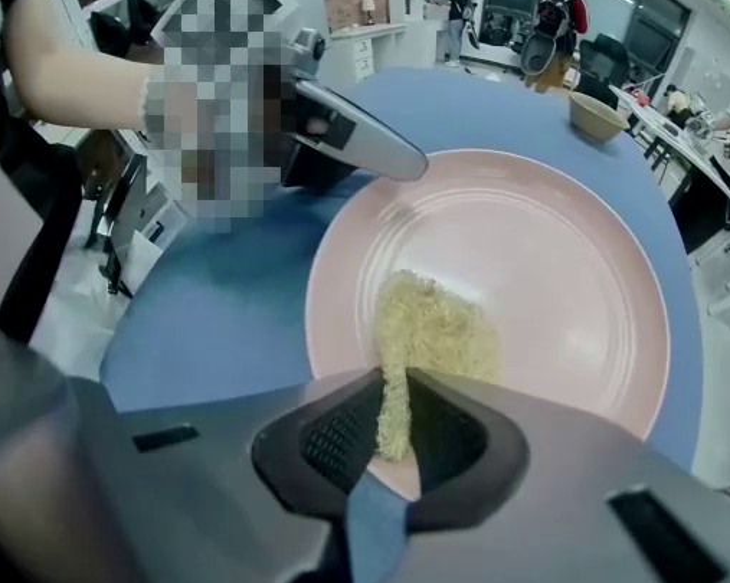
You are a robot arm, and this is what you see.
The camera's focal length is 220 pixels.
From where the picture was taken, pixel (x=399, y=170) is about 133 millimeters away.
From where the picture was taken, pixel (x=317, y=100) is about 96 millimeters away.
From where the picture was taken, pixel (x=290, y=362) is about 148 millimeters away.
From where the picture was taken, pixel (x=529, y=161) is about 139 millimeters away.
